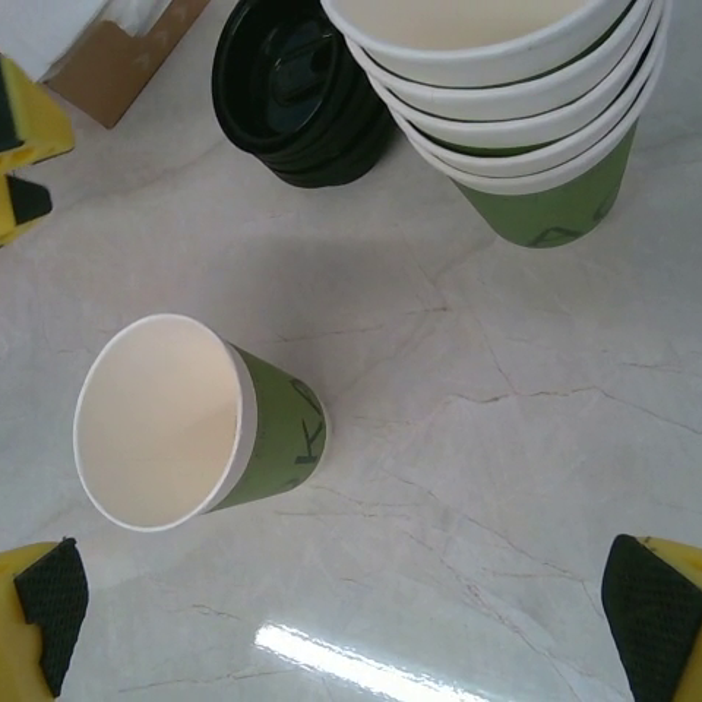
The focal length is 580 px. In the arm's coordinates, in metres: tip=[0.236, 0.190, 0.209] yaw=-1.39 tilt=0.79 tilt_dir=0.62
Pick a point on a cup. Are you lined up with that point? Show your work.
Cup: pixel (187, 424)
Where the gripper would land if lowered vertically: (511, 518)
Offset right in the image ≈ -0.144 m
Offset up in the image ≈ 0.047 m
Image right, in the arm's axes = (cos(yaw), sin(yaw)) = (cos(-1.39), sin(-1.39)) = (0.180, -0.984)
Image up, in the arm's axes = (-sin(yaw), cos(yaw)) = (0.984, 0.180)
Move = offset right × image right + offset up × image up = -0.144 × (0.180, -0.984) + 0.047 × (0.984, 0.180) = (0.020, 0.150) m
New position = tip + move = (0.236, 0.190) + (0.020, 0.150) = (0.256, 0.340) m
Length of the move = √(0.020² + 0.150²) = 0.151 m
Lined up (within 0.02 m)? 0.151 ≥ 0.02, so no
